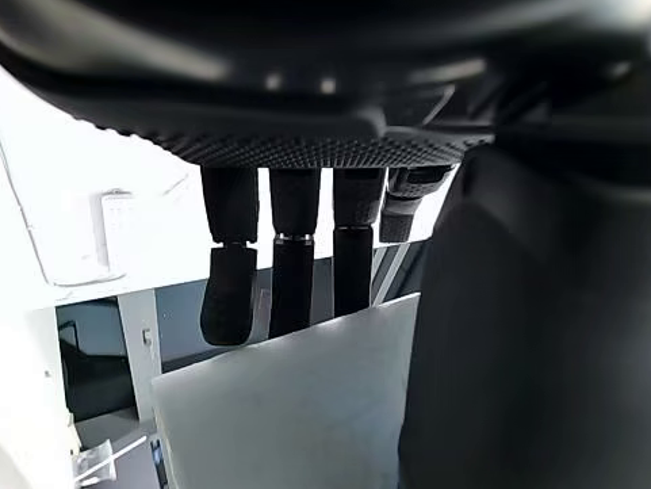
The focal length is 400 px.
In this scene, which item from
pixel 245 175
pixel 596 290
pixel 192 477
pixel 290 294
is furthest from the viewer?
pixel 290 294

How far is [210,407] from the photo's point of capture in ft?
0.310

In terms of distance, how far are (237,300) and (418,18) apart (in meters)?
0.097

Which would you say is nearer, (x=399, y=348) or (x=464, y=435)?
(x=464, y=435)

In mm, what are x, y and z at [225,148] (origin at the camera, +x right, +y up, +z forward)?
(-18, 17, 72)

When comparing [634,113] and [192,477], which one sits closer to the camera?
[634,113]

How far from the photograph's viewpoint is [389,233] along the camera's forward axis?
0.507ft

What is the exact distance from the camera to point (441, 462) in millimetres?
62

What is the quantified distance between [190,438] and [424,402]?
56 millimetres

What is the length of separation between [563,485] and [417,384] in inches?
0.96

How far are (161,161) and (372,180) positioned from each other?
87.5 cm

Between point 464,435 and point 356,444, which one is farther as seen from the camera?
point 356,444

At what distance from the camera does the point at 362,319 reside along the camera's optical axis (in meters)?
0.111

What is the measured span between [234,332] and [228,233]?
3.1 cm

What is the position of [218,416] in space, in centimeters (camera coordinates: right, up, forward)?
(-2.5, -4.1, 9.3)

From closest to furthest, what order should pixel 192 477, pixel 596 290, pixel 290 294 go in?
pixel 596 290 < pixel 192 477 < pixel 290 294

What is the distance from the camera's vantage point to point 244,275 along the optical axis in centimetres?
13.2

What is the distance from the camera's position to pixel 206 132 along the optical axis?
0.215 ft

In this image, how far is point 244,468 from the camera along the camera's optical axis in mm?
86

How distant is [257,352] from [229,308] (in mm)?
25

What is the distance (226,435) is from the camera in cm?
9.0

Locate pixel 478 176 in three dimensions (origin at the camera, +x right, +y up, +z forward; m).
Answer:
(0.021, 0.009, 0.057)

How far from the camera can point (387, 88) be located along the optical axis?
57 millimetres
